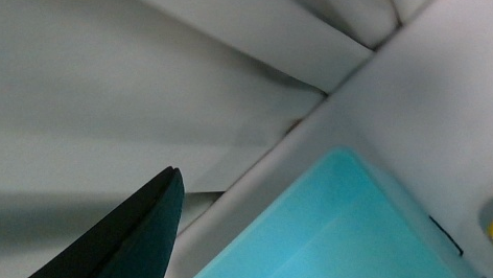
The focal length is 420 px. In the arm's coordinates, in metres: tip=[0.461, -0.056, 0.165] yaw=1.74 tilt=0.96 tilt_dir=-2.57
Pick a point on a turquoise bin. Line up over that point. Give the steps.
Turquoise bin: at (333, 256)
Going straight down, the gripper lands at: (472, 208)
Gap right in the picture ≈ -0.109 m
Gap up in the picture ≈ -0.038 m
Picture right, in the arm's axes = (cos(yaw), sin(yaw)) = (cos(1.74), sin(1.74)) = (-0.168, 0.986)
Picture up, in the arm's axes = (-sin(yaw), cos(yaw)) = (-0.986, -0.168)
Move = gap right × picture right + gap up × picture up = -0.109 × (-0.168, 0.986) + (-0.038) × (-0.986, -0.168) = (0.056, -0.101) m
Goal = tip + move = (0.461, -0.056) + (0.056, -0.101) = (0.517, -0.157) m
Length of the move = √(0.056² + (-0.101)²) = 0.115 m
Lined up already (within 0.02 m)? 0.115 ≥ 0.02, so no
